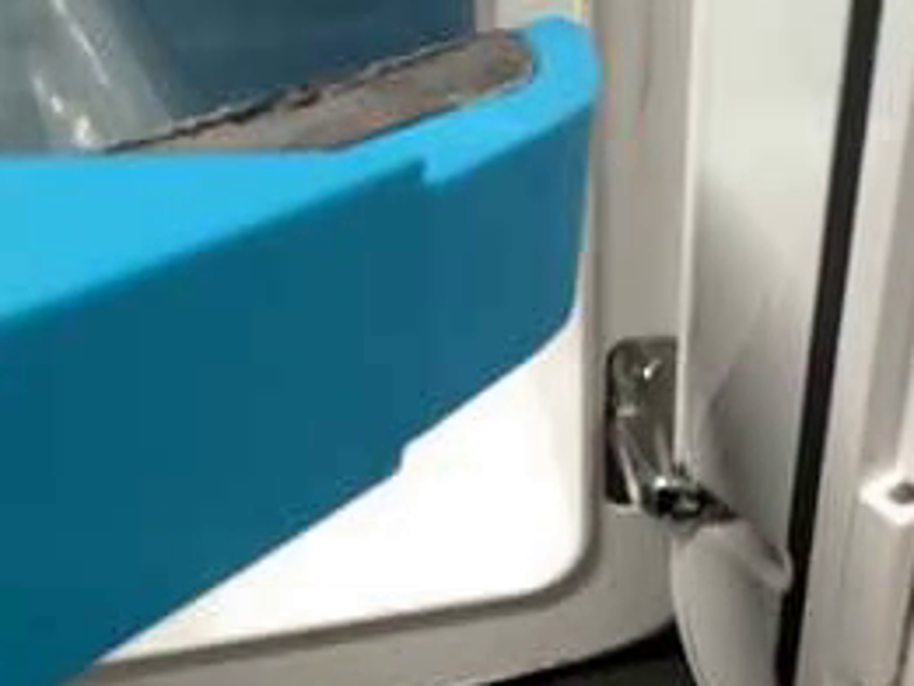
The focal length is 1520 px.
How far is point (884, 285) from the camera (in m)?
0.180
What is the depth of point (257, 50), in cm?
41.5
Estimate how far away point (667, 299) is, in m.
0.231
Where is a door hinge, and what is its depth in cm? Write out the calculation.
Position in the image: (646, 477)
Endpoints: (617, 346), (672, 519)
Size in the image = sqrt((672 - 617)^2 + (519 - 346)^2) = 182 px
Actual size: about 2.8 cm
Distance = focal length * actual size / size in the image = 1520 * 2.8 / 182 = 23.4 cm
